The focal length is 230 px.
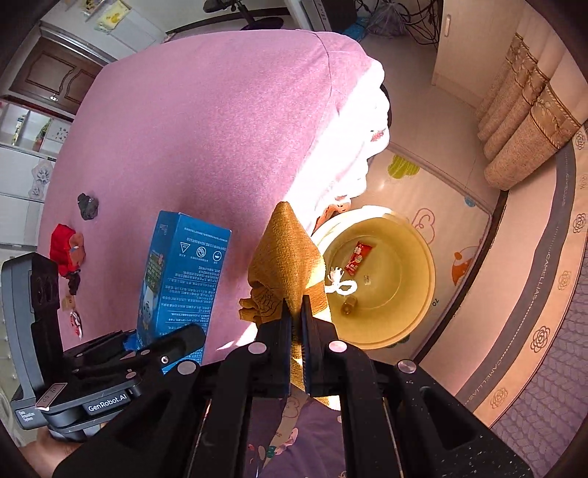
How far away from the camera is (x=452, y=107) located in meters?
0.568

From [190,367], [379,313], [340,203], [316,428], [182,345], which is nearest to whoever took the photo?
[190,367]

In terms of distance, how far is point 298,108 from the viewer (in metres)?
0.232

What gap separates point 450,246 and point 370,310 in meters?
0.329

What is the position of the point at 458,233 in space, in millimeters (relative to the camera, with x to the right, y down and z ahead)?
(527, -44, 582)

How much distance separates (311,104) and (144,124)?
12.52 inches

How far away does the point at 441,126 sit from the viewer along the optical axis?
0.599m

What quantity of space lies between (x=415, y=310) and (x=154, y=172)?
1.785 ft

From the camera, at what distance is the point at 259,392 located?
6.7 cm

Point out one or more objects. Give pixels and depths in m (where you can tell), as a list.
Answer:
- cartoon floor mat (441, 199): 0.606 m
- dark scrap (87, 207)
- round yellow basin (408, 235)
- mustard-yellow cloth (287, 257): 0.128 m
- pink bed cover (206, 140): 0.244 m
- red wrapper (358, 257): 0.681 m

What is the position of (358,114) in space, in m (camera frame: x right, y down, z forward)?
(0.100, -0.201, 0.293)

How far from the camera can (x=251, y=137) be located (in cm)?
23.5

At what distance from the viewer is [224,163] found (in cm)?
24.0

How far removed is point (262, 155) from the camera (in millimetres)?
239

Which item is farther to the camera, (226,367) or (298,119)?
(298,119)

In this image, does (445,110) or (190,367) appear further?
(445,110)

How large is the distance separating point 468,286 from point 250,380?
0.731 metres

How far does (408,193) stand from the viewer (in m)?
0.644
